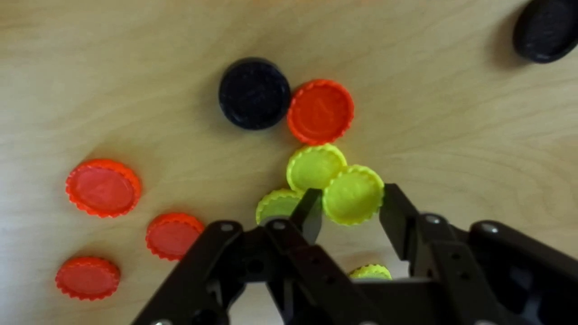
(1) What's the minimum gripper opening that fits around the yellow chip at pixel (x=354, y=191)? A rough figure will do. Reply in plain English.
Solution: The yellow chip at pixel (x=354, y=191): about 29 mm.
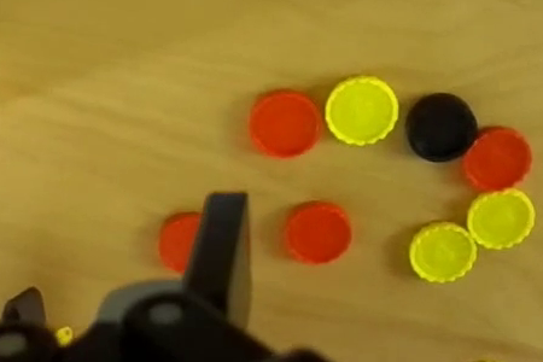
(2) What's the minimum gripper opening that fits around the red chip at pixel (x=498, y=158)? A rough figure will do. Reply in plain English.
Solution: The red chip at pixel (x=498, y=158): about 32 mm.
